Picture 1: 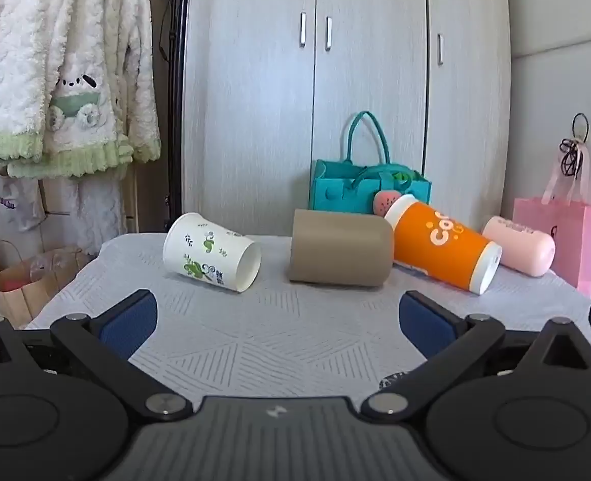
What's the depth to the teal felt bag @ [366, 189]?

85.9 cm

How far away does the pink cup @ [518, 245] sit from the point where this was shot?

43.9 cm

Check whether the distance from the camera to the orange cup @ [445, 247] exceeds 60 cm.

no

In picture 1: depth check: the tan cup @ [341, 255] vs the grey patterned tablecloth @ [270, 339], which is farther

the tan cup

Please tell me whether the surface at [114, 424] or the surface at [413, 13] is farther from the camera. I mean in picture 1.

the surface at [413, 13]

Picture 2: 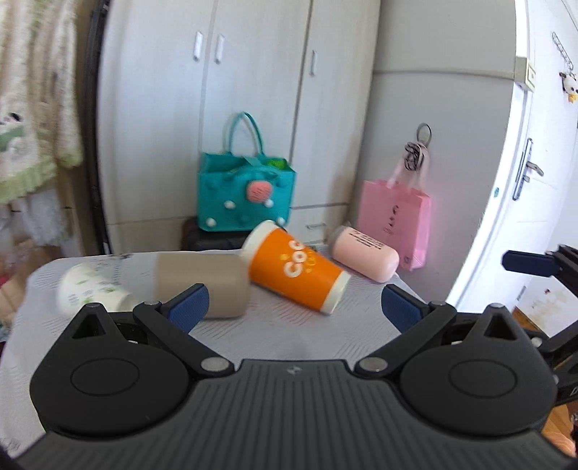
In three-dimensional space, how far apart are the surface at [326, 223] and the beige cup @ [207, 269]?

101.9 cm

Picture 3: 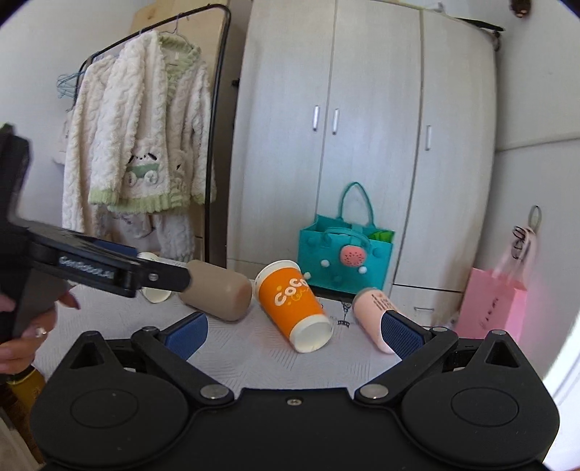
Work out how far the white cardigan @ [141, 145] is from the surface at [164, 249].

53.5 cm

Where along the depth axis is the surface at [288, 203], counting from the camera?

101.4 cm

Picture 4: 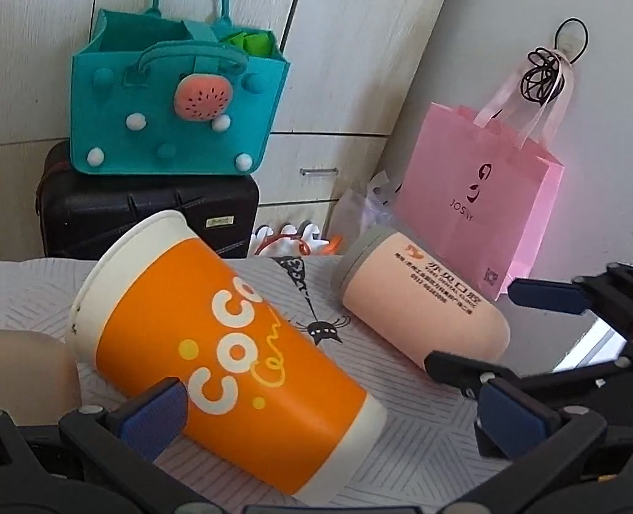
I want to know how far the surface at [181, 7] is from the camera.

63.8 cm

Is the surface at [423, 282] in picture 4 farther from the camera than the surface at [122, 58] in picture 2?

no

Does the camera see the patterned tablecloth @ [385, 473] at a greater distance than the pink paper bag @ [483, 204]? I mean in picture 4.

no

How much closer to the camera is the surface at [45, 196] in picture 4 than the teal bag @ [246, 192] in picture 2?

19.1 cm

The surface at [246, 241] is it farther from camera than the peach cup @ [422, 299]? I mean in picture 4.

yes

